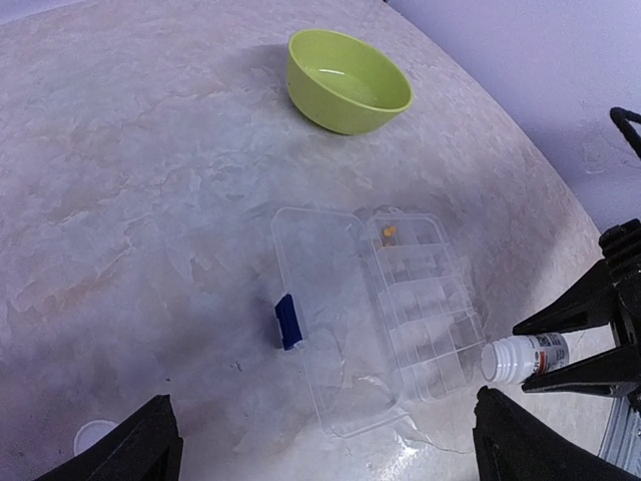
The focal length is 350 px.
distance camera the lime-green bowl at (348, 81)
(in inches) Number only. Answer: 12.4
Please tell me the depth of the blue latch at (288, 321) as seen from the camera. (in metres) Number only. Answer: 0.179
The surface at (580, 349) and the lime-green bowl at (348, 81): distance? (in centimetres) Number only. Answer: 36.4
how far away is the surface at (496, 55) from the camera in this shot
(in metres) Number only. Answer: 0.534
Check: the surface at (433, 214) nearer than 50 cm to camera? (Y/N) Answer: Y.
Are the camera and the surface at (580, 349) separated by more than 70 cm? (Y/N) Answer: N.
